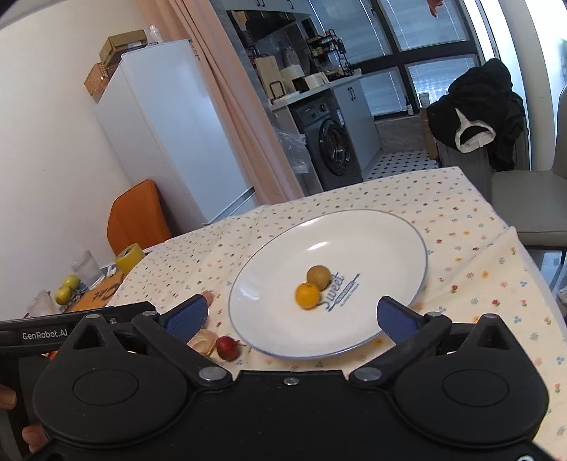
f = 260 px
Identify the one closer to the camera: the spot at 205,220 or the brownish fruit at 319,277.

The brownish fruit at 319,277

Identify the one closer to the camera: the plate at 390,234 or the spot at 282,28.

The plate at 390,234

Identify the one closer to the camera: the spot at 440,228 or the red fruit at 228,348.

The red fruit at 228,348

